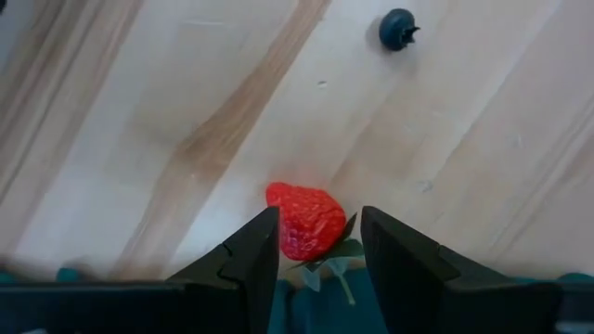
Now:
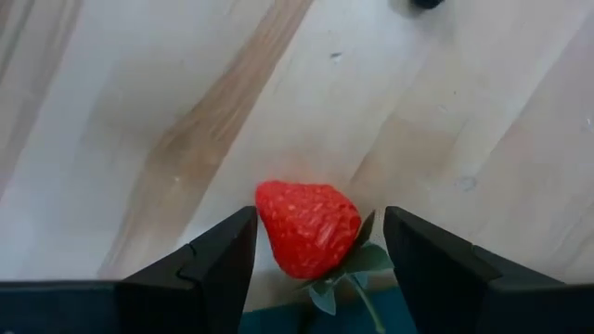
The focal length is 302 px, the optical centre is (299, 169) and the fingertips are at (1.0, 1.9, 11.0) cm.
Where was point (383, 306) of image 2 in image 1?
[354, 283]
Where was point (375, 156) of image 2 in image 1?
[352, 162]
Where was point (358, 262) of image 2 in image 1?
[341, 250]
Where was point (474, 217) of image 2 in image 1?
[430, 213]
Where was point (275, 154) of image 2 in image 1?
[272, 158]
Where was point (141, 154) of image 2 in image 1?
[164, 156]
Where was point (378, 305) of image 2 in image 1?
[350, 282]
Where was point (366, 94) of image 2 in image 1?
[345, 113]
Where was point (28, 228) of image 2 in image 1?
[68, 213]
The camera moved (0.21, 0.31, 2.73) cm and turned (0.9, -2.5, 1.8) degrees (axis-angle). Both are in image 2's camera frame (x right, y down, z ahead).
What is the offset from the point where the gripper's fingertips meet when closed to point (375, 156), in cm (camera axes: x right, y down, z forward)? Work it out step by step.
Same point in image 1: (352, 162)
Lens distortion: small
With the camera's turn undone = (352, 162) rotated by (-0.9, 2.5, -1.8) degrees = (366, 165)
Parallax in x = 366 - 375 = -9 px, too small to triangulate
Depth ≈ 11.1 cm
Right of the camera = (x - centre x) × depth / focal length = (375 - 299) × 11.1 / 302 = 2.8 cm
Down from the camera = (y - centre y) × depth / focal length = (156 - 169) × 11.1 / 302 = -0.5 cm
From the fingertips = (right, down, depth) - fingertips = (2.8, -0.5, 11.1) - (1.0, 1.9, 11.0) = (1.8, -2.4, 0.1) cm
Between the fingers? no
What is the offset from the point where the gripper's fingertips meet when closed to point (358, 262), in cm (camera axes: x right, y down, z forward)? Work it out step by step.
Same point in image 1: (341, 250)
Lens distortion: small
With the camera's turn undone = (341, 250) rotated by (-0.9, 2.5, -1.8) degrees = (357, 254)
Parallax in y = 254 - 262 = -8 px, too small to triangulate
Depth ≈ 9.9 cm
Right of the camera = (x - centre x) × depth / focal length = (358 - 299) × 9.9 / 302 = 1.9 cm
Down from the camera = (y - centre y) × depth / focal length = (262 - 169) × 9.9 / 302 = 3.0 cm
From the fingertips = (right, down, depth) - fingertips = (1.9, 3.0, 9.9) - (1.0, 1.9, 11.0) = (0.9, 1.1, -1.1) cm
Between the fingers? yes
